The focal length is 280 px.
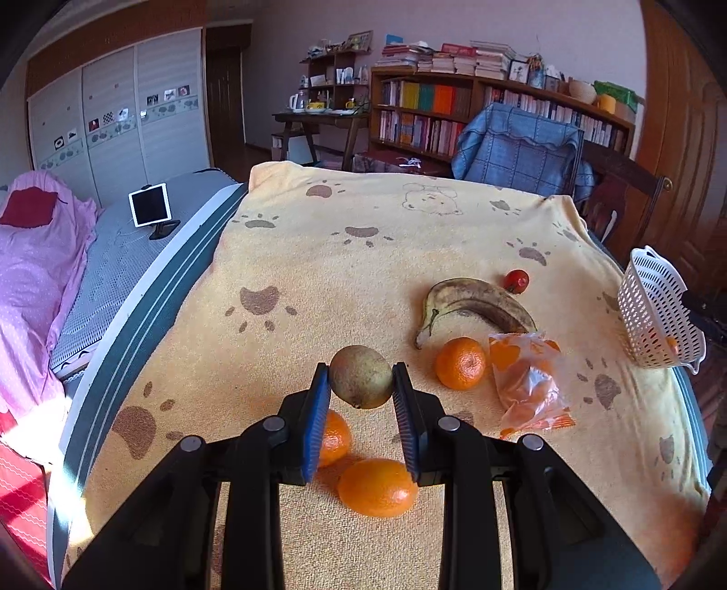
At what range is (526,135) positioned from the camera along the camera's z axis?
851mm

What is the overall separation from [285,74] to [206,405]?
395.6cm

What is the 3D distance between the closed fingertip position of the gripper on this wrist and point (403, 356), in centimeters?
9.9

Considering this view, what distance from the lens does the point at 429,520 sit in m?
0.13

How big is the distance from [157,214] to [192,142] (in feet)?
7.84

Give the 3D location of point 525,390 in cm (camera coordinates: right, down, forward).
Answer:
(11.2, 6.2, 15.9)

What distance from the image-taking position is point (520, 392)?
162 millimetres

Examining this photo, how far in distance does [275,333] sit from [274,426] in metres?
0.17

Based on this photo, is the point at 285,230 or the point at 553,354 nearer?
the point at 553,354

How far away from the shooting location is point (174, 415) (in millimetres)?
163

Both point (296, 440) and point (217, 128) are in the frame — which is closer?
point (296, 440)

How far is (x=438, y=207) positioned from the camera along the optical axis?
16.42 inches

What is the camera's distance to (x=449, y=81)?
1.17 meters

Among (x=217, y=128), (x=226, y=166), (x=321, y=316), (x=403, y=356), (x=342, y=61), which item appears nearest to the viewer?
(x=403, y=356)

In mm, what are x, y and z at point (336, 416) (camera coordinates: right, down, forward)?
(-15, 69, 155)

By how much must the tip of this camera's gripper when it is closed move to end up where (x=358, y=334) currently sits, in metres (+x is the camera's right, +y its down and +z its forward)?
(-0.002, -0.005, 0.107)

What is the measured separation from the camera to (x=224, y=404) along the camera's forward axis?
18.0 centimetres

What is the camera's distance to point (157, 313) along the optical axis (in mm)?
248

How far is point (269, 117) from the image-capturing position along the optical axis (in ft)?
11.01

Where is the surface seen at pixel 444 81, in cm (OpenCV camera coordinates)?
(47.9, -125.2, 119.5)

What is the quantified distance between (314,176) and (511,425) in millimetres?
481

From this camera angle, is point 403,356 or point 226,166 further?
point 226,166

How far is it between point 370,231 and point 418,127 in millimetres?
1561

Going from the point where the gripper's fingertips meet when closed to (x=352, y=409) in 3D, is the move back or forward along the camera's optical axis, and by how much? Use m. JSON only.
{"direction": "forward", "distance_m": 0.058}

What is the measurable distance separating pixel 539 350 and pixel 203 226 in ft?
1.53

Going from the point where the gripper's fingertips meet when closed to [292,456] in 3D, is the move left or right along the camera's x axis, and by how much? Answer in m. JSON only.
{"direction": "left", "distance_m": 0.018}

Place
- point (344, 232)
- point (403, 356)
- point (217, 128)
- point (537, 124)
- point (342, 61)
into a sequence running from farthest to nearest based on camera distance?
point (217, 128)
point (342, 61)
point (537, 124)
point (344, 232)
point (403, 356)
